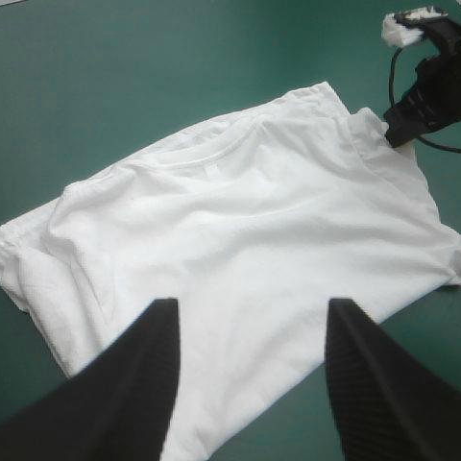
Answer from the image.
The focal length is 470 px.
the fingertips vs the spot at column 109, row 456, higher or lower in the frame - higher
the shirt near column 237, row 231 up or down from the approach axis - down
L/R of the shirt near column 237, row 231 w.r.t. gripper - left
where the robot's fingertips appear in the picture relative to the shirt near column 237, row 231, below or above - below
